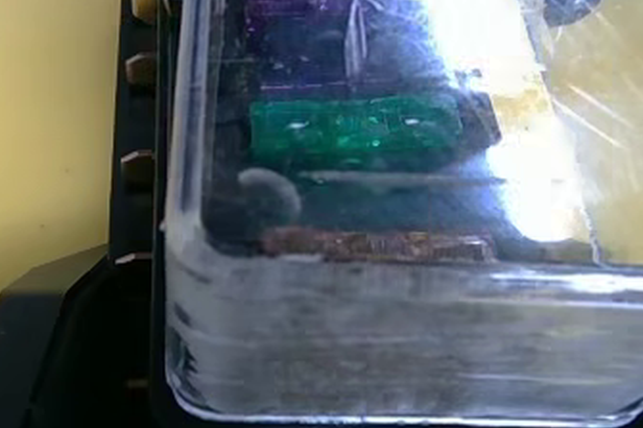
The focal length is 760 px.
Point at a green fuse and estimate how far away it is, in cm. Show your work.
Pixel: (404, 131)
Edges: (251, 136), (460, 129)
Size in pixels = sqrt((460 - 251)^2 + (136 - 129)^2) = 209 px
Physical size: about 1.7 cm
Depth = focal length * physical size / size in pixels = 760 * 1.7 / 209 = 6.2 cm
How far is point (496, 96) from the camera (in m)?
0.063
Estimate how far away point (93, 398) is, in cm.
7.4
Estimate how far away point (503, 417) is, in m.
0.065
